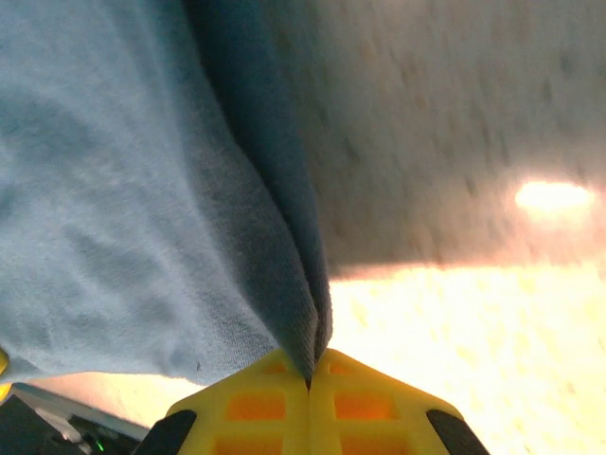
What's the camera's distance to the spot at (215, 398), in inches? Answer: 2.6 in
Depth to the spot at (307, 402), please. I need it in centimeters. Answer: 6.5 cm
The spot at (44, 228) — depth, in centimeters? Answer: 14.2 cm
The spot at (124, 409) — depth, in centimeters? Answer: 35.5 cm
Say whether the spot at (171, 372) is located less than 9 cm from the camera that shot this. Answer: no
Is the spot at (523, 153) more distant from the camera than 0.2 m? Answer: no
